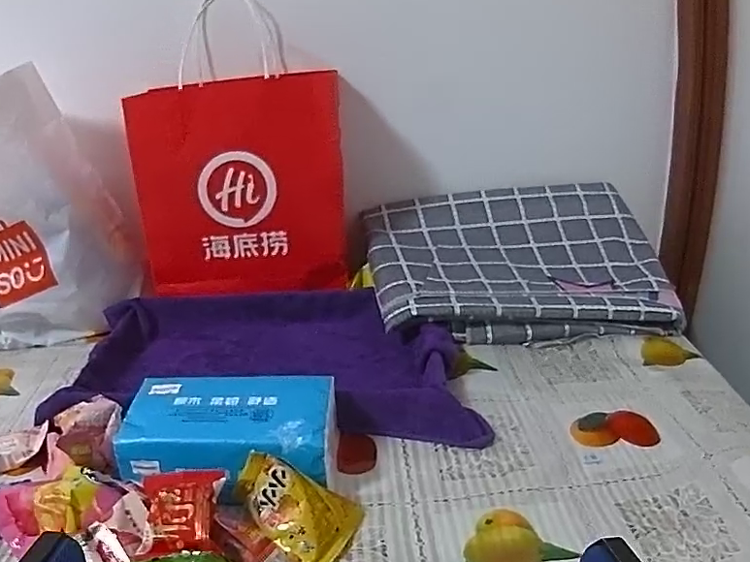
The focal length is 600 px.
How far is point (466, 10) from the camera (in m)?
0.596
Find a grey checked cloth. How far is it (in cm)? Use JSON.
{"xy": [500, 264], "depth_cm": 64.0}
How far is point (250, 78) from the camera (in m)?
0.548
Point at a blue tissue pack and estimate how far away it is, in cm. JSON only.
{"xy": [209, 421], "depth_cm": 41.0}
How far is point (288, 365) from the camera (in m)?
0.578
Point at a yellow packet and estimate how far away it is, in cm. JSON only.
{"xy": [310, 521], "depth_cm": 36.2}
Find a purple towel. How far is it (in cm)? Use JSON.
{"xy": [418, 403], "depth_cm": 46.5}
